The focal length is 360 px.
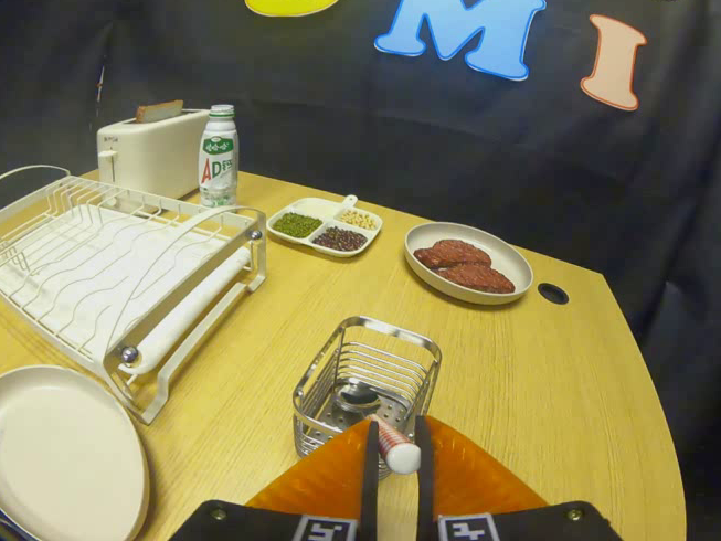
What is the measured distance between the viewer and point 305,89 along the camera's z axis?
74.0 centimetres

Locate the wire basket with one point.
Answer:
[363, 381]

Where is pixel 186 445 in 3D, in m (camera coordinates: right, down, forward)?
(-0.138, 0.149, 0.221)

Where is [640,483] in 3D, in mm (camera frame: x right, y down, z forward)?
(263, 238, 208)

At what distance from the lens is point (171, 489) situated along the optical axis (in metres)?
0.184

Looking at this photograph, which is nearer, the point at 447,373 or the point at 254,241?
the point at 447,373

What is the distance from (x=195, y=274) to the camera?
0.289 meters

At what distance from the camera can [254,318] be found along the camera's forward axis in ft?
1.202

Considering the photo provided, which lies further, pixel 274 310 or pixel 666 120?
pixel 666 120

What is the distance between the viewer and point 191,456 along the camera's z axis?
21.4 cm

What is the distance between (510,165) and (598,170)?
222 millimetres

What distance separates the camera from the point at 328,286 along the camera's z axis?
43.6 centimetres

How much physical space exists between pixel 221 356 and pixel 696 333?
0.960 m

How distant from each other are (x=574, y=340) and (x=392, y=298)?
249 mm

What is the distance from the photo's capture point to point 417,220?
2.099ft

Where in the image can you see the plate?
(57, 457)

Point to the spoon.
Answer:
(395, 447)

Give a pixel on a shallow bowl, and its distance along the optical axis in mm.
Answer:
[469,263], 499 mm

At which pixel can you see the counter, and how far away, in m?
(551,388), 0.327 m

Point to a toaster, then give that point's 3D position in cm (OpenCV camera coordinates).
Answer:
[150, 150], at (-31.6, -20.3, 44.4)

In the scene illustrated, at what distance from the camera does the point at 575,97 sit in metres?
0.619

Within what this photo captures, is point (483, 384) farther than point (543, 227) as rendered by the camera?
No

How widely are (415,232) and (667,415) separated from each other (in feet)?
2.737
